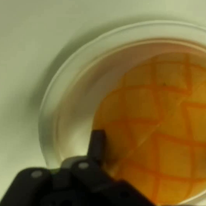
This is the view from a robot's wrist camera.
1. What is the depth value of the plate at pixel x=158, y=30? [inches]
7 in
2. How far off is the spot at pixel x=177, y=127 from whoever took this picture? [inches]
6 in
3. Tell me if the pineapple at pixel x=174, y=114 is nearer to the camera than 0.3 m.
yes
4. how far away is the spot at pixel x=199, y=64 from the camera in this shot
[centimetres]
16 cm
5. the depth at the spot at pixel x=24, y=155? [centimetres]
25 cm
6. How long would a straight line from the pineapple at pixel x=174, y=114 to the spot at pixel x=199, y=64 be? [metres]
0.04 m
